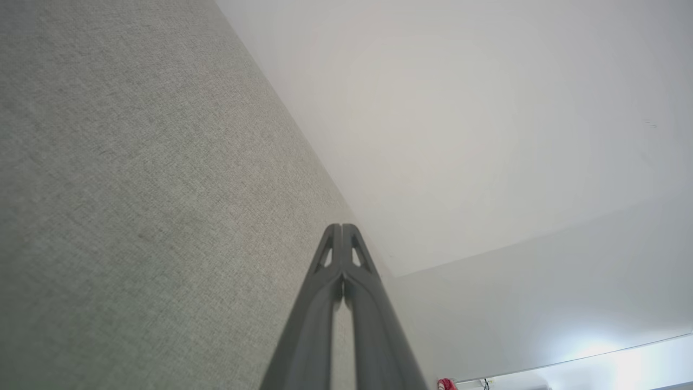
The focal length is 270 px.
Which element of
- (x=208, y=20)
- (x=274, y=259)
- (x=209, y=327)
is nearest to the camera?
(x=209, y=327)

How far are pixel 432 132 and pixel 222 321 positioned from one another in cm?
53.2

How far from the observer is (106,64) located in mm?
164

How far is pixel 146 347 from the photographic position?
12.7 centimetres

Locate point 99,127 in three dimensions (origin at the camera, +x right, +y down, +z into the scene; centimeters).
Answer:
(-13.8, -3.3, 14.5)

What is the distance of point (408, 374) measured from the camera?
51mm

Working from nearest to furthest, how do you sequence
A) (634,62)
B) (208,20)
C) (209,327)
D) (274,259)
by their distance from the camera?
1. (209,327)
2. (274,259)
3. (208,20)
4. (634,62)

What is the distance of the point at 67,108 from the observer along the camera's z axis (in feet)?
0.441

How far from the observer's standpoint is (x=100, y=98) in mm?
152

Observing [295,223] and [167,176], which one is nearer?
[167,176]

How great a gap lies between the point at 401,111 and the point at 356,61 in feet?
0.451

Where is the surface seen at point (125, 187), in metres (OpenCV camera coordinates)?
(-0.123, 0.001, 0.146)

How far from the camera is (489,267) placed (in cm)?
75.9

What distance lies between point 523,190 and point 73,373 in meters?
0.742

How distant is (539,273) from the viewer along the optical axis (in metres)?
0.733

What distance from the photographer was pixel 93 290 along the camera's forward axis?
0.118 metres

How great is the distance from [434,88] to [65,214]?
55.5 centimetres

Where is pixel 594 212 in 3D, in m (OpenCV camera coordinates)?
(0.597, 0.063, 0.604)

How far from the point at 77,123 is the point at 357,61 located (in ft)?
1.564

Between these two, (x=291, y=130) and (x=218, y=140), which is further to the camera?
(x=291, y=130)

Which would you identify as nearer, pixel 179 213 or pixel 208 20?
pixel 179 213

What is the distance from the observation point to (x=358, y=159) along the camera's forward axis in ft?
2.107

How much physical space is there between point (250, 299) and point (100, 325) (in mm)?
87
